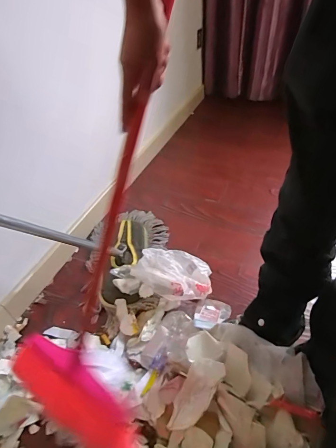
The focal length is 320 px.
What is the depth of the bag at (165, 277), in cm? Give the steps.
Edge pixels: (129, 272), (210, 278)
Real size ≈ 22.6 cm
Size in the image = √((210 - 129)² + (278 - 272)²) = 81 px
Distance from the camera = focal length × real size / size in the image = 320 × 22.6 / 81 = 89.3 cm
